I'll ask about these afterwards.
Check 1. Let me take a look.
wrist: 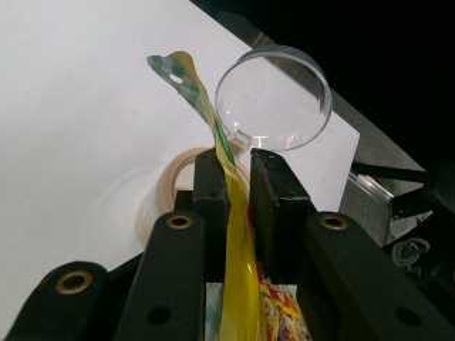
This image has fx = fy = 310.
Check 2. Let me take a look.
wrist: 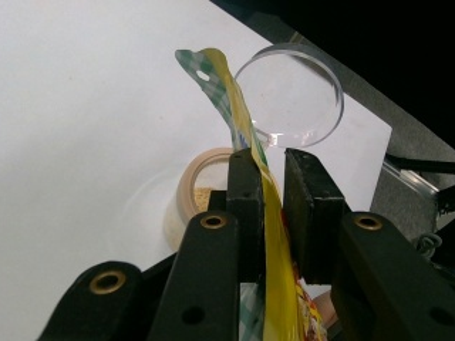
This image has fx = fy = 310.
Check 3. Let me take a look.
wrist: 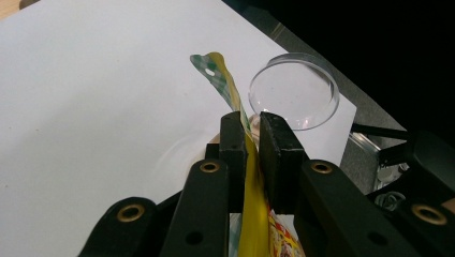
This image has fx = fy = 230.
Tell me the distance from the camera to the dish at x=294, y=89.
21.1 cm
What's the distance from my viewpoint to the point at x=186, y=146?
31.1 cm
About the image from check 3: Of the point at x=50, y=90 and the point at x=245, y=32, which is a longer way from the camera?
The point at x=245, y=32
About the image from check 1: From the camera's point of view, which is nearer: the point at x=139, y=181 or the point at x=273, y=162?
The point at x=273, y=162
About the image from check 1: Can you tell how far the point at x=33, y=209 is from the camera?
25.1 cm
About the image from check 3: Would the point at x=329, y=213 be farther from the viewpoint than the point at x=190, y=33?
No
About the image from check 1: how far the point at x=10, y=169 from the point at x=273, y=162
25.6 cm
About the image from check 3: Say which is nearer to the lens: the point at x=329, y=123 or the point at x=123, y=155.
The point at x=123, y=155
